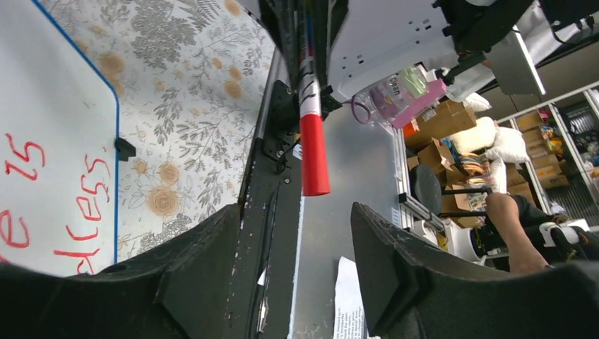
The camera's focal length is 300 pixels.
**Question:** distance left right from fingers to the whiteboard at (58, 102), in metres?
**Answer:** Approximately 0.210 metres to the left.

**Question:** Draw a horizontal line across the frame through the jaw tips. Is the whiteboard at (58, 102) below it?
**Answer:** No.

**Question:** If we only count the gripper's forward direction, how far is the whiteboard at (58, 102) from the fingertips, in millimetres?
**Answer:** Something like 134 millimetres.

